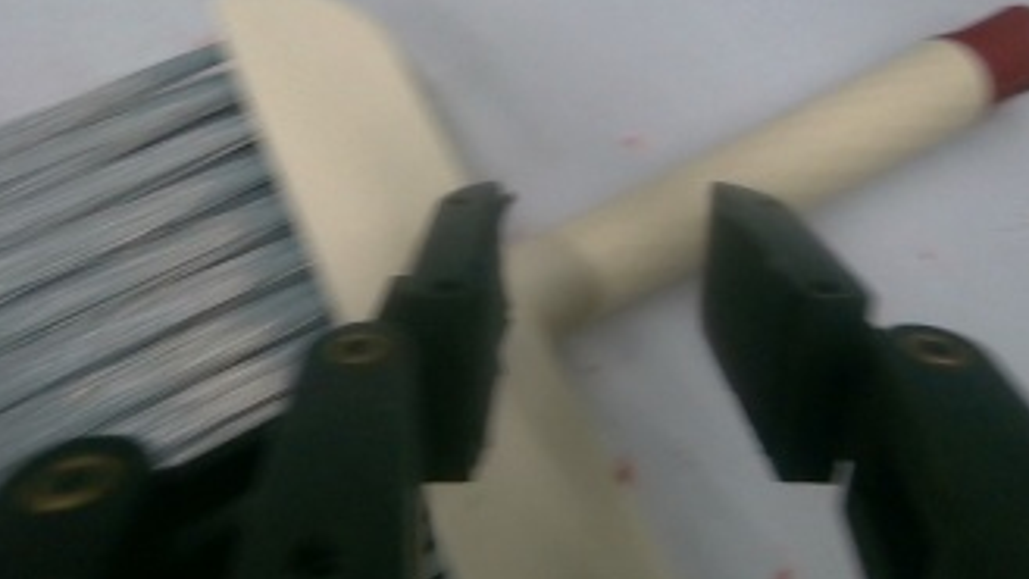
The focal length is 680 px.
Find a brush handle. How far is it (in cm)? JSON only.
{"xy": [627, 248], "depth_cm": 12.8}
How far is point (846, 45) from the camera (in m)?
0.181
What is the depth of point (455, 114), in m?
0.158
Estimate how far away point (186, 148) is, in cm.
14.6
